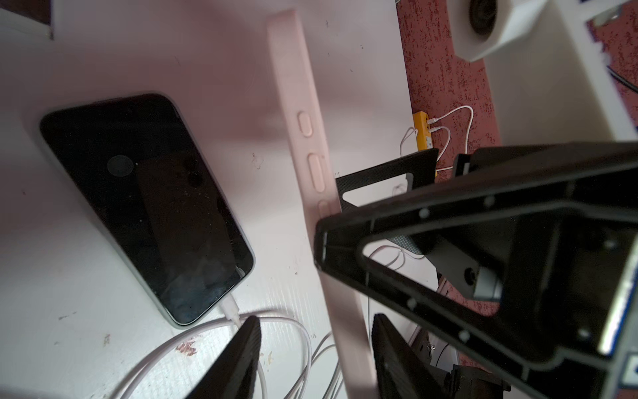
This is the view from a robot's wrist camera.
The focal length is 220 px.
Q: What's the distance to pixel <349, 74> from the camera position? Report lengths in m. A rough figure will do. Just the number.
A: 0.36
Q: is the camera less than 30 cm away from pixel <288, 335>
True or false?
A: true
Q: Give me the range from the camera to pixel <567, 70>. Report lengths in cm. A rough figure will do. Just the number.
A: 8
